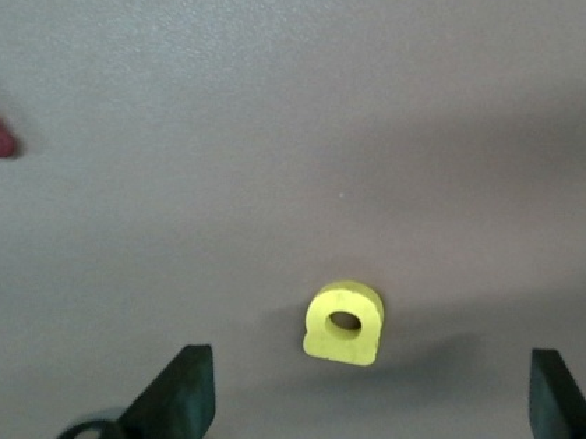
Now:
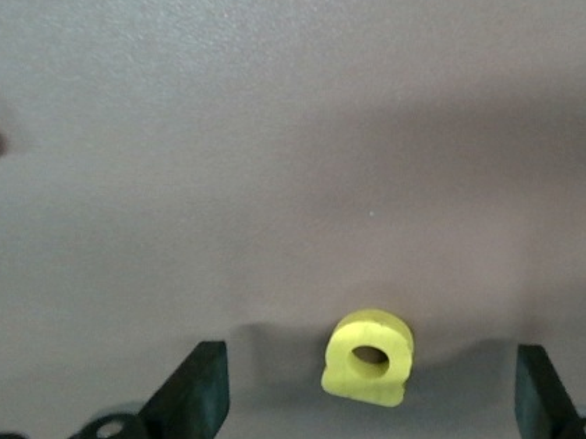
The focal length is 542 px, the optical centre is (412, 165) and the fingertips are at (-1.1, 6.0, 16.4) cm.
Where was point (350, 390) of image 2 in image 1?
[329, 352]
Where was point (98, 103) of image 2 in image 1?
[102, 108]
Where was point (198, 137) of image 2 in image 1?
[189, 134]
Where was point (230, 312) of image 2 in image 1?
[222, 288]
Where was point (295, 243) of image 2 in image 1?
[277, 224]
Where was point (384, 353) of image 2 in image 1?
[356, 317]
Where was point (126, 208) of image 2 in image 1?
[128, 198]
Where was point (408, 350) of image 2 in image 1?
[377, 314]
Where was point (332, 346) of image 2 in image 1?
[311, 312]
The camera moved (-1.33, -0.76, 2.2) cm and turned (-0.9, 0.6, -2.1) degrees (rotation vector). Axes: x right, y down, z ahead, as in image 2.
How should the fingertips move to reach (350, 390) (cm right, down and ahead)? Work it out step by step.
Same point in image 1: (329, 352)
Lens distortion: small
Without the rotation = (329, 352) rotated by (0.9, -0.6, 2.1) degrees = (317, 340)
Shift in y = 340 - 390 = -50 px
Pixels from centre = 340 - 165 = 175 px
Depth = (focal length · move down - pixels from centre · move ahead) / shift = (542 · (-0.76) - 175 · 2.2) / (-50) = (-411.92 - 385) / (-50) = -796.92 / (-50) = 15.9 cm
Right of the camera = (x - centre x) · depth / focal length = (350 - 412) · 15.9 / 542 = -1.8 cm
Down from the camera = (y - centre y) · depth / focal length = (390 - 165) · 15.9 / 542 = 6.6 cm
From the fingertips = (right, down, depth) - fingertips = (-1.8, 6.6, 15.9) - (-1.1, 6.0, 16.4) = (-0.7, 0.6, -0.5) cm
Would closing now pinch that exact spot? yes
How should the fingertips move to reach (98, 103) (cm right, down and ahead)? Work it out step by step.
Same point in image 1: (102, 108)
Lens distortion: small
Without the rotation = (102, 108) rotated by (0.9, -0.6, 2.1) degrees = (96, 87)
Shift in y = 87 - 103 = -16 px
Pixels from centre = 87 - 165 = -78 px
Depth = (focal length · move down - pixels from centre · move ahead) / shift = (542 · (-0.76) - (-78) · 2.2) / (-16) = (-411.92 - (-171.6)) / (-16) = -240.32 / (-16) = 15.0 cm
Right of the camera = (x - centre x) · depth / focal length = (98 - 412) · 15.0 / 542 = -8.7 cm
Down from the camera = (y - centre y) · depth / focal length = (103 - 165) · 15.0 / 542 = -1.7 cm
From the fingertips = (right, down, depth) - fingertips = (-8.7, -1.7, 15.0) - (-1.1, 6.0, 16.4) = (-7.6, -7.7, -1.4) cm
Would closing now pinch that exact spot? no
